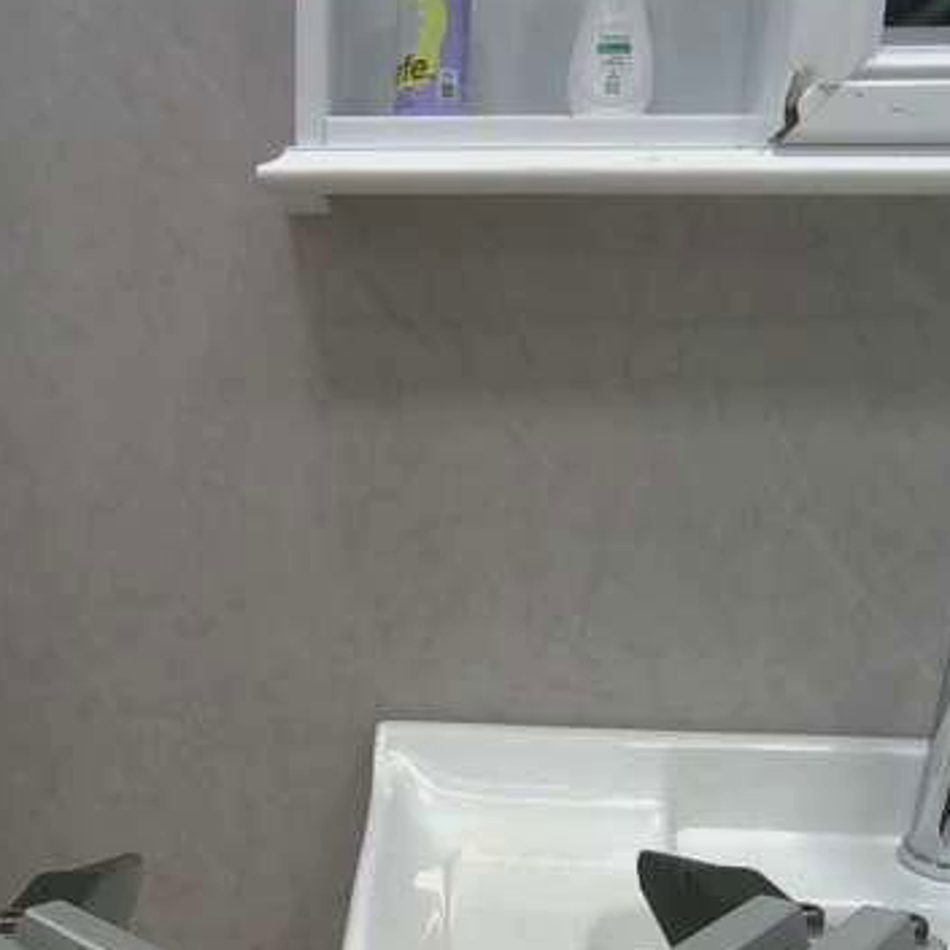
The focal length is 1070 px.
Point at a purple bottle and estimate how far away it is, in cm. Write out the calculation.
Pixel: (430, 87)
Endpoints: (401, 41), (469, 42)
Size in the image = √((469 − 401)² + (42 − 41)²) = 68 px
Actual size ≈ 4.0 cm
Depth = focal length × actual size / size in the image = 1070 × 4.0 / 68 = 62.9 cm
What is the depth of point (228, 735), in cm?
83.5
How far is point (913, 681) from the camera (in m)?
0.773
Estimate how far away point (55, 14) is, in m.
0.718
